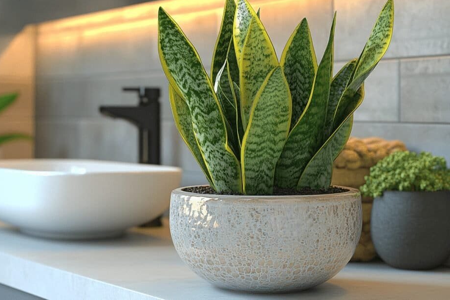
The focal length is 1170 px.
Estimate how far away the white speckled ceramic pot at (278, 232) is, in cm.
157.0
